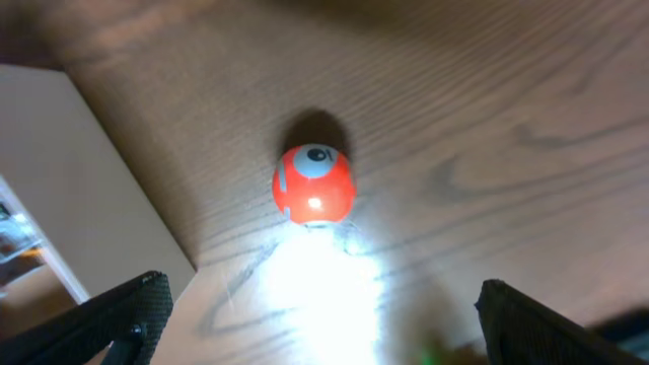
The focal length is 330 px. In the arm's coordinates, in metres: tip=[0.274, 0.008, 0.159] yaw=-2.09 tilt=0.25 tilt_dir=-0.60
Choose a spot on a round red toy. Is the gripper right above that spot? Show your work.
Round red toy: pixel (314, 189)
Where the gripper would land: (319, 203)
Gap right in the picture ≈ -0.002 m
Gap up in the picture ≈ 0.010 m
Picture right, in the arm's axes = (cos(yaw), sin(yaw)) = (cos(-2.09), sin(-2.09)) = (-0.496, -0.868)
Picture up, in the arm's axes = (-sin(yaw), cos(yaw)) = (0.868, -0.496)
Move = gap right · picture right + gap up · picture up = -0.002 · (-0.496, -0.868) + 0.010 · (0.868, -0.496) = (0.010, -0.003) m
Target = tip + move = (0.274, 0.008) + (0.010, -0.003) = (0.284, 0.005) m
Distance to move = √(0.010² + (-0.003)²) = 0.010 m
Lined up (within 0.02 m)? 0.010 < 0.02, so yes
